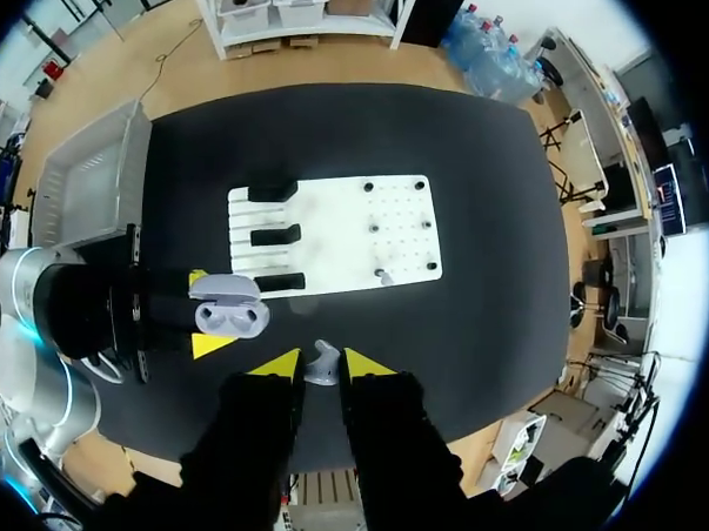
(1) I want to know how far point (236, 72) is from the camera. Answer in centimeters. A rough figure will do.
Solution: 104 centimeters
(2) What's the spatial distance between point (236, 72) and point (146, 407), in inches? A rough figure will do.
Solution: 66 inches
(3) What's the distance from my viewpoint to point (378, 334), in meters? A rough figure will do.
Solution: 0.34 meters
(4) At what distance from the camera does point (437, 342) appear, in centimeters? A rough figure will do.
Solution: 36 centimeters
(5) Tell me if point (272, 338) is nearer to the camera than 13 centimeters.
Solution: no
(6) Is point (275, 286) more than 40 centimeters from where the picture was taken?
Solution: no
